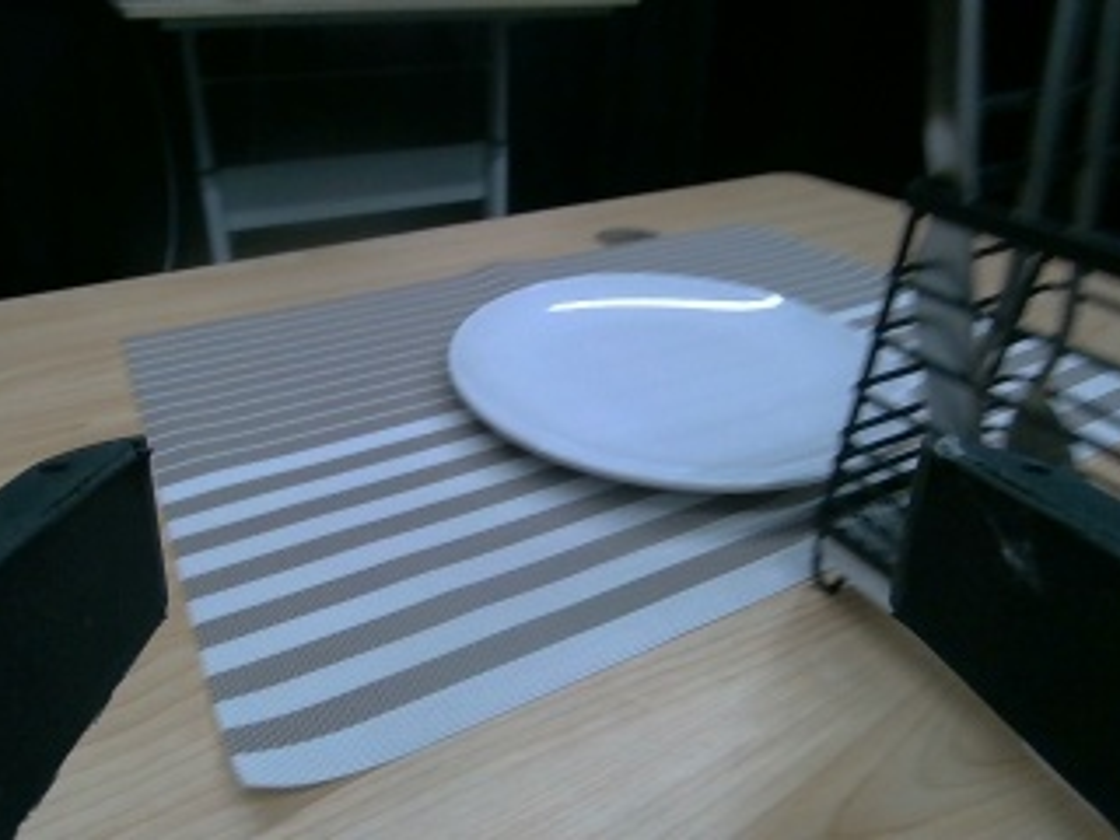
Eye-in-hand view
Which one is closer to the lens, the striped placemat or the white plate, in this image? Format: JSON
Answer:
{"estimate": "striped placemat"}
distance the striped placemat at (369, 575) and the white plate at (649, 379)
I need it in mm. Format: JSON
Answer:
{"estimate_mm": 174}
